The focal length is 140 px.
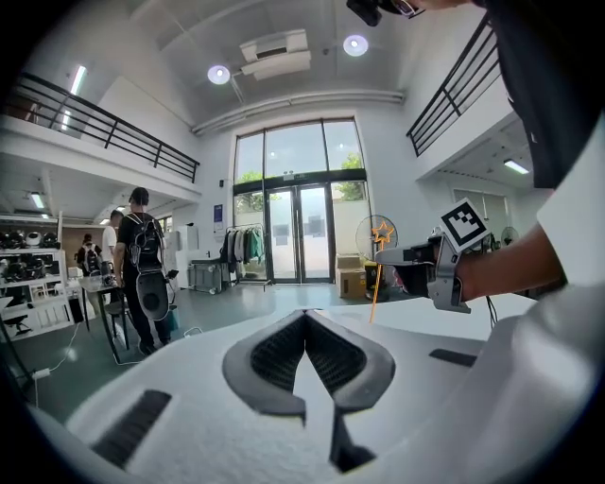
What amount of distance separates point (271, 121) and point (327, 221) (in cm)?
344.9

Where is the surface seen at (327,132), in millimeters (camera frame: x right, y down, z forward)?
(690, -3125, 3509)

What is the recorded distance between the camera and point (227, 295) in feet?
9.437

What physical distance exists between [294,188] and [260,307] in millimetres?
2908

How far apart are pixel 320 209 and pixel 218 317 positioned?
316.4cm

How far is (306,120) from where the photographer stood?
355.4 cm

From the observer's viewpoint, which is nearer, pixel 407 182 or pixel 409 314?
pixel 409 314

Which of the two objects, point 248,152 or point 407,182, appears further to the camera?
point 248,152

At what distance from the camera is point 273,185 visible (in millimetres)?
3610

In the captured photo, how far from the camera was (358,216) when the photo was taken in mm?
3456

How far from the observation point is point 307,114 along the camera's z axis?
334.2 cm

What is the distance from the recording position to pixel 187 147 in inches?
125.76

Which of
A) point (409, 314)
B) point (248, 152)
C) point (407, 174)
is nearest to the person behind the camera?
point (409, 314)

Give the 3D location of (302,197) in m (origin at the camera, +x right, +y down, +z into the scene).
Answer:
(-0.040, -1.150, 3.626)

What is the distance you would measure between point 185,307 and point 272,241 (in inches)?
97.62

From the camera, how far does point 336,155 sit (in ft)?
11.432

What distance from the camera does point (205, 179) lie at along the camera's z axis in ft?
11.909

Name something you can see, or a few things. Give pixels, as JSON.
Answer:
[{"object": "star", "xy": [382, 231]}]
